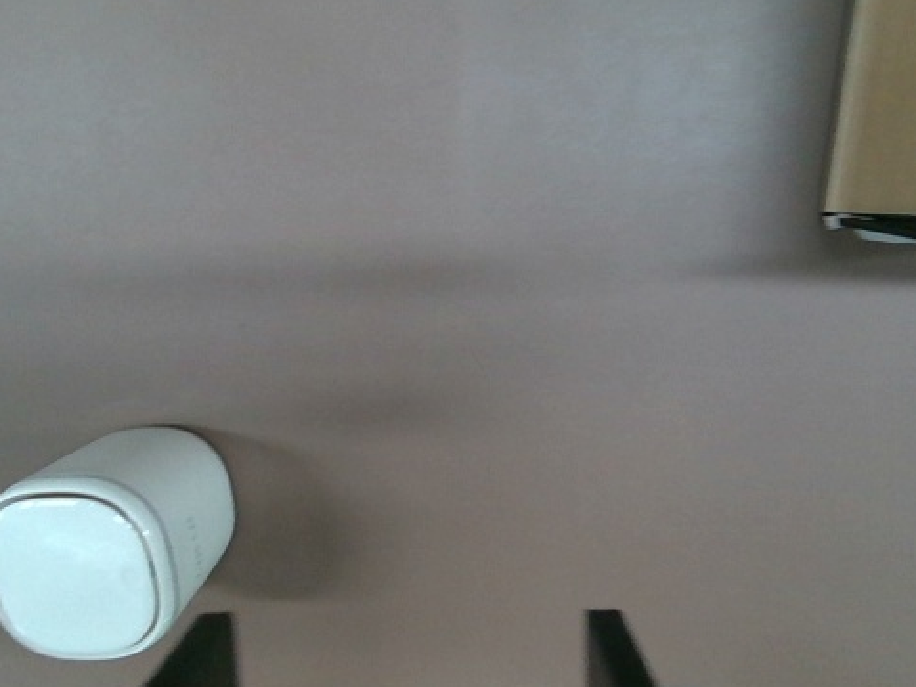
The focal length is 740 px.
[request] Sideways distance, fingertips to the lid in cm? Format: JSON Use signs: + is right.
[reply] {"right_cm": -25.1}
[request] Along the approach direction, how far is the lid past the fingertips in cm? Format: JSON
[reply] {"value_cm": 31.0}
